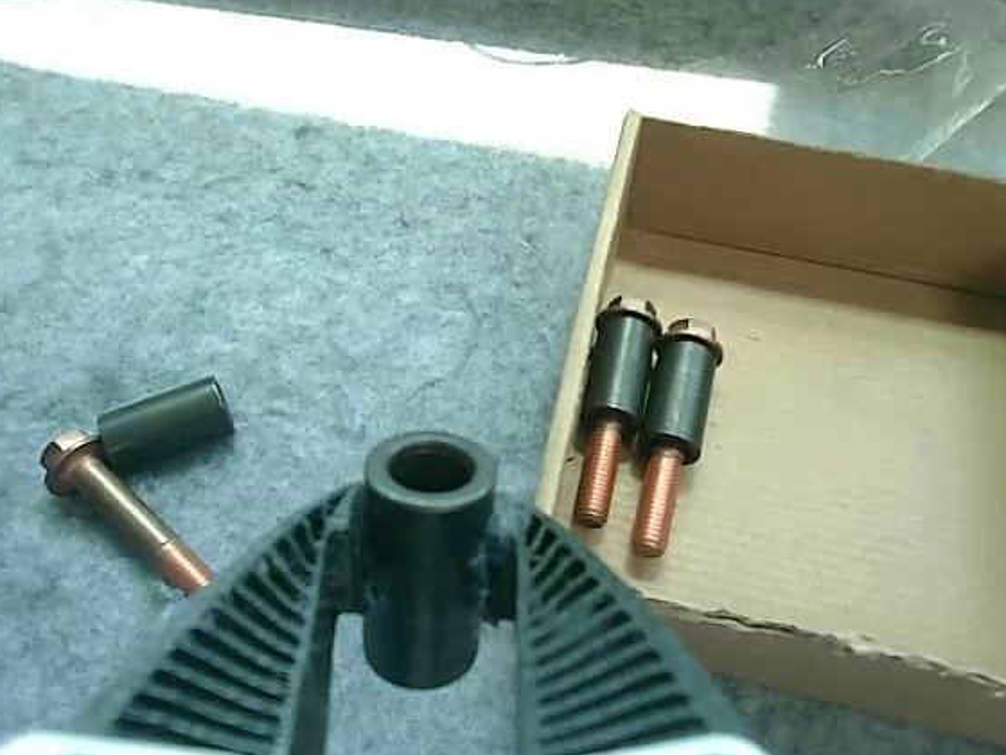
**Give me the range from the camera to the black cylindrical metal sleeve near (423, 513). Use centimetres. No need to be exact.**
The black cylindrical metal sleeve near (423, 513) lies at roughly 11 cm from the camera.

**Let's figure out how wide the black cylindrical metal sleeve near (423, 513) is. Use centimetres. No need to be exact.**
Edge to edge, the black cylindrical metal sleeve near (423, 513) spans 2 cm.

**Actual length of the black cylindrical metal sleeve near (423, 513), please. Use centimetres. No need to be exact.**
Taking its longest dimension, the black cylindrical metal sleeve near (423, 513) measures about 4 cm.

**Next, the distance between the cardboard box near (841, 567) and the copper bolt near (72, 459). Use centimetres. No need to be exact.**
Between the cardboard box near (841, 567) and the copper bolt near (72, 459), the distance is 21 cm.

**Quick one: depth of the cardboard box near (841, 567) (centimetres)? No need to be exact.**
Along the camera's viewing axis, the cardboard box near (841, 567) is 23 cm out.

